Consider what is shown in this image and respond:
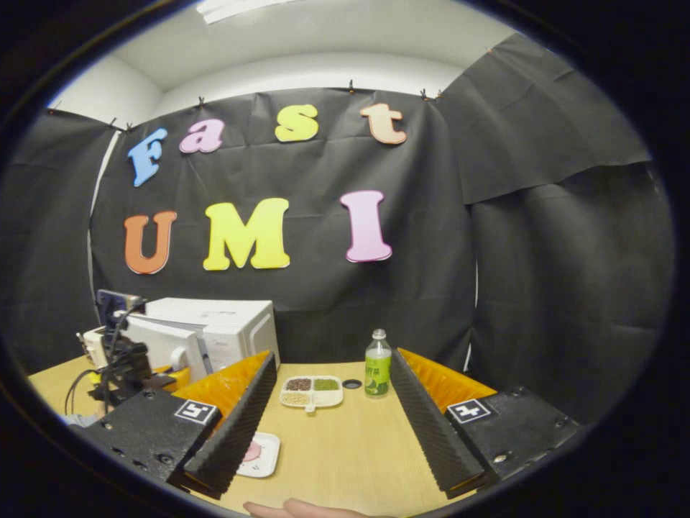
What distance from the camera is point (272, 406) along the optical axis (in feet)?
1.413

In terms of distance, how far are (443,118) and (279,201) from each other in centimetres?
90.3

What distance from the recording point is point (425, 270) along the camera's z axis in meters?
0.815

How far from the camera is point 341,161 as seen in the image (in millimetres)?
849

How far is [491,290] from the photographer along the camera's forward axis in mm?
692

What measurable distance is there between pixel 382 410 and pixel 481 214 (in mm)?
773

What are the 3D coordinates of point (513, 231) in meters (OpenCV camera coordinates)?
(0.551, -0.104, 0.596)

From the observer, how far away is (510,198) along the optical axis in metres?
0.588

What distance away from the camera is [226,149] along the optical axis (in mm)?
831

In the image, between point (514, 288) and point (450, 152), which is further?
point (450, 152)

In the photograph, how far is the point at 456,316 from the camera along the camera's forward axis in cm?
78.0

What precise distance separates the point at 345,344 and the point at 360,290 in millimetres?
236

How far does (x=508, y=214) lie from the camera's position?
608 millimetres

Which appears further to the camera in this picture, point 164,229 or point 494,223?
point 164,229

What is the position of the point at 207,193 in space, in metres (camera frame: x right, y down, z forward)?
(-0.583, -0.324, 0.823)

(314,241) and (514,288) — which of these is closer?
(514,288)

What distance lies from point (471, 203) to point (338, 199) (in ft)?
1.701

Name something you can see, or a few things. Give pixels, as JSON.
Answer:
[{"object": "oven door", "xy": [165, 349]}, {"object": "pale wooden counter", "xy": [352, 446]}]
